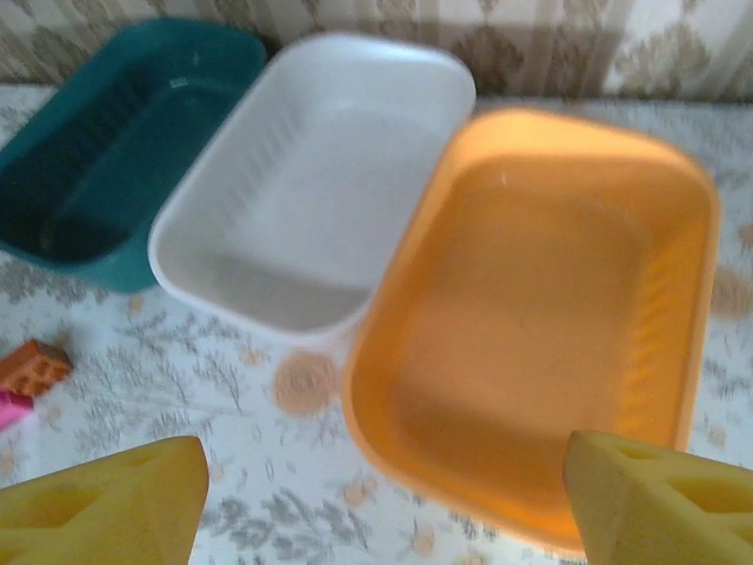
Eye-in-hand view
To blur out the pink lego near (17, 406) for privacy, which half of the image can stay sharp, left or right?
Right.
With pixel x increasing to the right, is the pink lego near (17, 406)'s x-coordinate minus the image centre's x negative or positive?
Negative.
